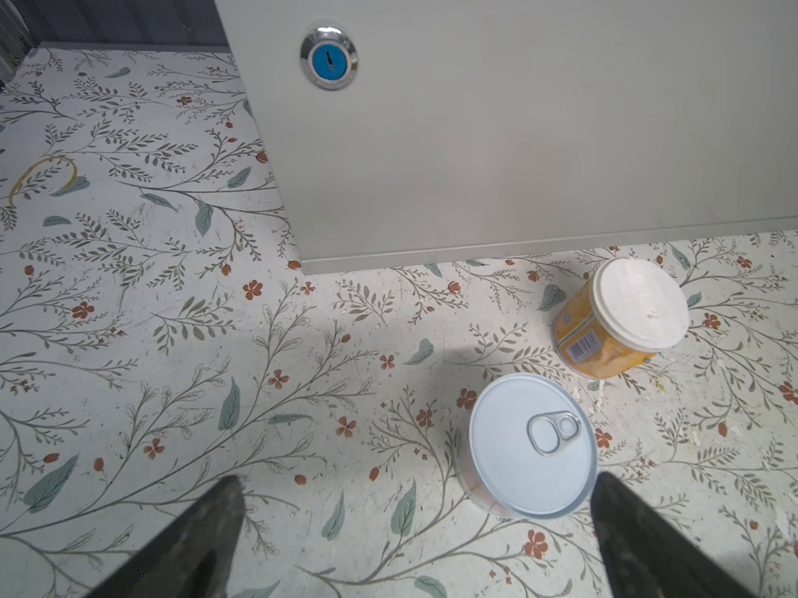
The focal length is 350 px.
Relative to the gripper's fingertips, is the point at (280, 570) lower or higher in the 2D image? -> Lower
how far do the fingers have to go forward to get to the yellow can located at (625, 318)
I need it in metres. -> 0.136 m
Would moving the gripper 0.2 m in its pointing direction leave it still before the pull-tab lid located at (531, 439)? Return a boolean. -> False
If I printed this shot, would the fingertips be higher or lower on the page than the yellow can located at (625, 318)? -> Lower
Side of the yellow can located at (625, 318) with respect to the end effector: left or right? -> Right
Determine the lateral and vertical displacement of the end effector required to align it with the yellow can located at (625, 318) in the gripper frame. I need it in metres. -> Right 0.140 m, then down 0.029 m
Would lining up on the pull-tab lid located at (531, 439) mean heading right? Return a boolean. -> True
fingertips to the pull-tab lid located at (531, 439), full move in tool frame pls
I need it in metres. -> Right 0.069 m, then down 0.075 m, then forward 0.085 m
